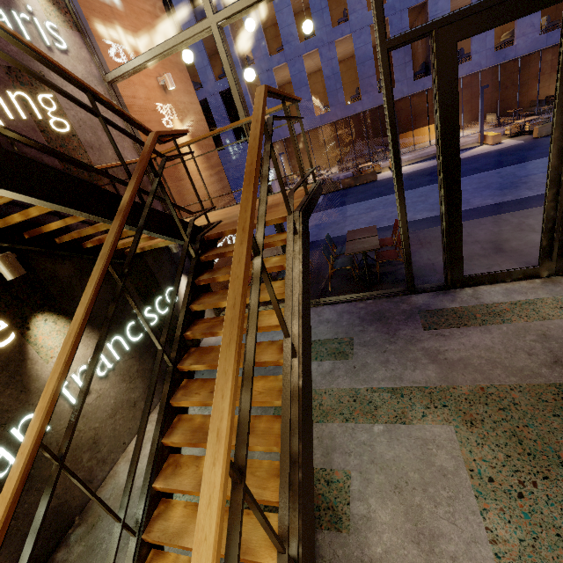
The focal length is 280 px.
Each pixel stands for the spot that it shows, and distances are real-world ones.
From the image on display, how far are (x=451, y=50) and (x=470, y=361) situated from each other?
146 inches

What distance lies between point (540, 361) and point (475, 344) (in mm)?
623

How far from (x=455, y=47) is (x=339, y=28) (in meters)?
17.6

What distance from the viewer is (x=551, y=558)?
1.90 meters

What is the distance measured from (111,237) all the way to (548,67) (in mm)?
31906

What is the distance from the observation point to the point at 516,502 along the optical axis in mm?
2188

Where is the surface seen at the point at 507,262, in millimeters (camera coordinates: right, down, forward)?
(3955, -331, 4934)

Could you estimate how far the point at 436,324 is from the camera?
4129 mm

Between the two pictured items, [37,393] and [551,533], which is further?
[37,393]

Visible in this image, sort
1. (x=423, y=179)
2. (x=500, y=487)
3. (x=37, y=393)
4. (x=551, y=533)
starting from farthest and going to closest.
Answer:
(x=423, y=179) > (x=37, y=393) > (x=500, y=487) > (x=551, y=533)

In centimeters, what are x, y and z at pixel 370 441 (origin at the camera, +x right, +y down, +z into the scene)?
(93, 166, 293)

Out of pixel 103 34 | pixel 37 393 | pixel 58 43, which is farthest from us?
pixel 103 34

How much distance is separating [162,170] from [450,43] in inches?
143

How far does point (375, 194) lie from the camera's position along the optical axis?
13344mm

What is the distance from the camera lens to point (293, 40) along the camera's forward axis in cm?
1705

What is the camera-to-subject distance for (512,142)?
14.3m

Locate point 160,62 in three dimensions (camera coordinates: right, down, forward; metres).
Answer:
(-2.48, -4.49, 5.78)

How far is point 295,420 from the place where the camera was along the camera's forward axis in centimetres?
196

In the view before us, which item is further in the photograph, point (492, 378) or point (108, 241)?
point (492, 378)

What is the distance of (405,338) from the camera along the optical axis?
4070 millimetres

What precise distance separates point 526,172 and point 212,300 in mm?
12244

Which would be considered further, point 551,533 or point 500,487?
point 500,487

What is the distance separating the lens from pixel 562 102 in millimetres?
3338
